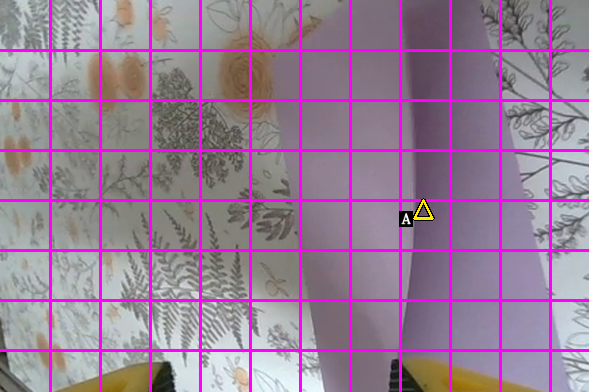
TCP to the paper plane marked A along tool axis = 4.0 in
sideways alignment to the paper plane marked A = 2.1 in to the right
